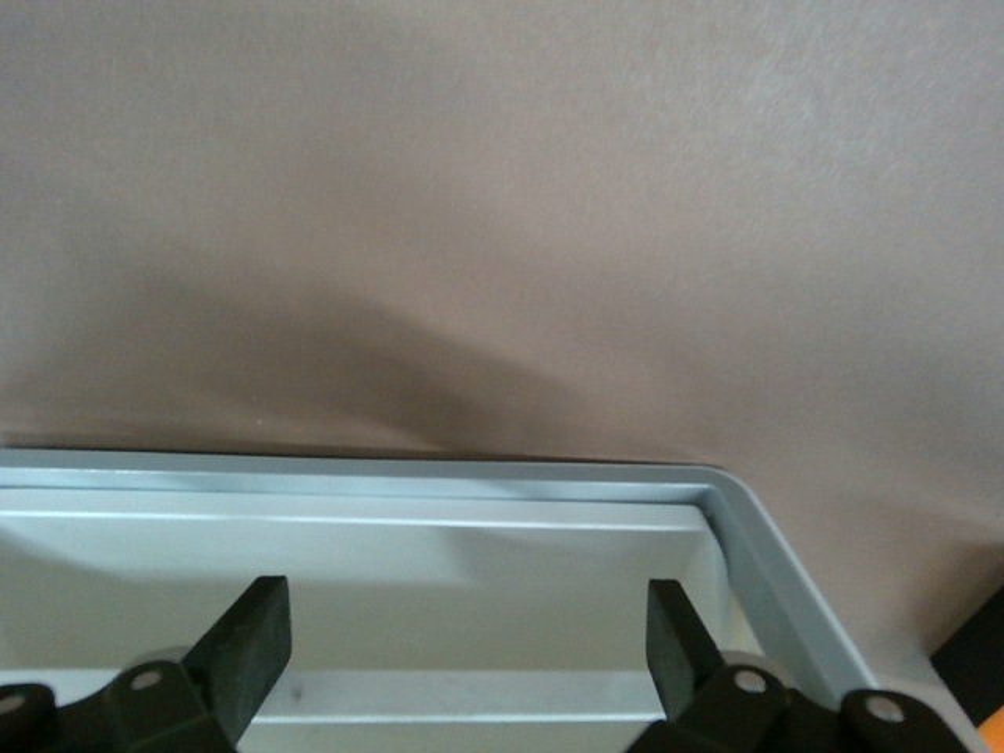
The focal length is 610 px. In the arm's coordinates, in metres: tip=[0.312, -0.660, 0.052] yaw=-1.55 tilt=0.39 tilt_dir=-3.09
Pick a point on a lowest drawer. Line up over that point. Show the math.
Lowest drawer: pixel (471, 476)
Going straight down, the gripper lands at: (468, 613)
Gap right in the image: about -0.001 m
Gap up in the image: about 0.010 m
Image right, in the arm's axes = (cos(yaw), sin(yaw)) = (cos(-1.55), sin(-1.55)) = (0.021, -1.000)
Image up, in the arm's axes = (-sin(yaw), cos(yaw)) = (1.000, 0.021)
Move = gap right * image right + gap up * image up = -0.001 * (0.021, -1.000) + 0.010 * (1.000, 0.021) = (0.010, 0.001) m
New position = tip + move = (0.312, -0.660) + (0.010, 0.001) = (0.322, -0.659) m
Distance to move = sqrt(0.010^2 + 0.001^2) = 0.010 m
Lined up before moving (within 0.02 m)? 0.010 < 0.02, so yes
